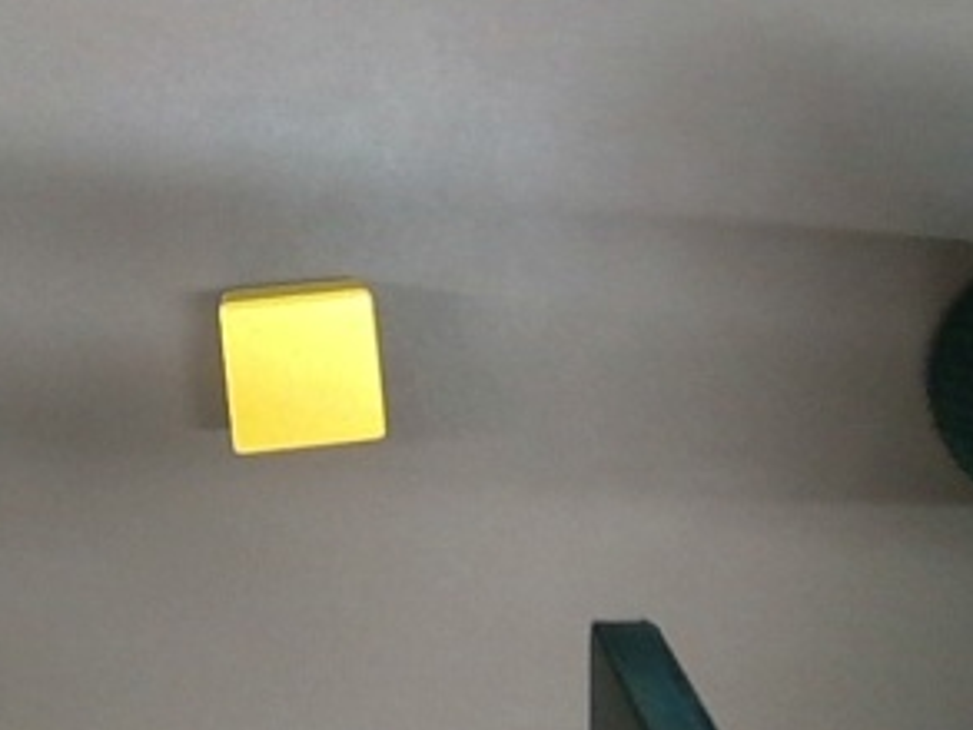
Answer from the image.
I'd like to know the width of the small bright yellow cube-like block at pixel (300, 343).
I'd estimate 4.9 cm.
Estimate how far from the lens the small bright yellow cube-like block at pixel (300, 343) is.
It's roughly 41.4 cm from the lens.
